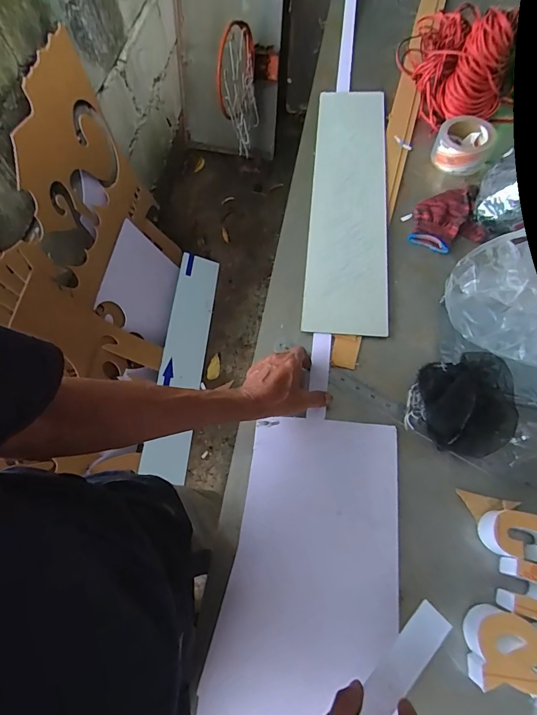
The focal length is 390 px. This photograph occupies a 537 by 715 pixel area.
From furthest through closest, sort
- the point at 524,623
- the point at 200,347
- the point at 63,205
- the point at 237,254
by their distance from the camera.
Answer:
the point at 237,254 > the point at 200,347 > the point at 63,205 > the point at 524,623

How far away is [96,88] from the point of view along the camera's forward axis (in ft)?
3.968

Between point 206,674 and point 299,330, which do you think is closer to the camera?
point 206,674

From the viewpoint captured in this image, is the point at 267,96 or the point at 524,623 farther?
the point at 267,96

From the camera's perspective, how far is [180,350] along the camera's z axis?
1454 mm

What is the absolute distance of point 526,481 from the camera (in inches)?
20.33

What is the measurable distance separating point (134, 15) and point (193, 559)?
173.1 cm

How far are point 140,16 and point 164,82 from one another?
10.02 inches

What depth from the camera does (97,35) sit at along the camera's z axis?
1.174 meters

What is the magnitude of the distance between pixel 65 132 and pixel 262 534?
46.10 inches

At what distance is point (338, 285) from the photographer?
2.166 feet

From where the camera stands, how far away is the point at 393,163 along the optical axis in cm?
77.6

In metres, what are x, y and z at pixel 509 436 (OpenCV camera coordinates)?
(0.317, 0.104, 0.509)

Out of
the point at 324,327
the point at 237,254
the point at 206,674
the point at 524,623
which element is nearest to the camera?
the point at 524,623

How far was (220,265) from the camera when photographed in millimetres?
1632

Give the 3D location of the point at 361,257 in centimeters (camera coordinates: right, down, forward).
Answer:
(16.4, -17.6, 67.9)

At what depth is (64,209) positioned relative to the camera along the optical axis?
1.082 meters

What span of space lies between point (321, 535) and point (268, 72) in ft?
6.151

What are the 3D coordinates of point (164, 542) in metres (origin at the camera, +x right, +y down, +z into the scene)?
(-0.102, 0.182, 0.380)

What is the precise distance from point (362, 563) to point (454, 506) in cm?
14.6

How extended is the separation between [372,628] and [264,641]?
13.7 centimetres

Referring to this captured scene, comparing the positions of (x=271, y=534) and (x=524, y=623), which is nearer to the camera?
(x=524, y=623)

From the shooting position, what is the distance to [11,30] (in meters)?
0.864
